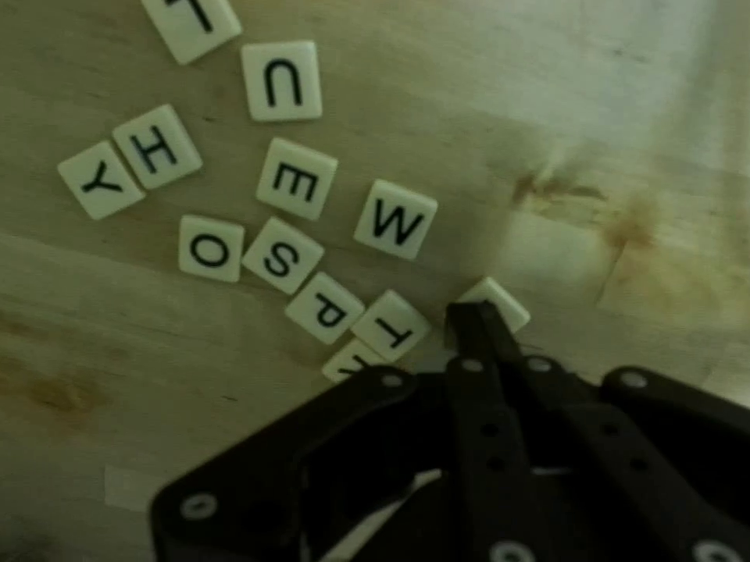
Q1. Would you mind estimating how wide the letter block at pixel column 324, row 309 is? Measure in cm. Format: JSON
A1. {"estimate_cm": 1.9}

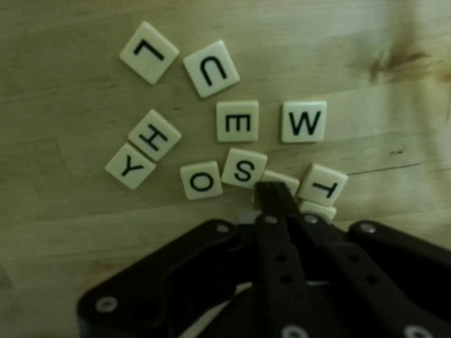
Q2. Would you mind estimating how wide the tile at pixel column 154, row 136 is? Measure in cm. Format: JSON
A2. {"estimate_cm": 1.9}

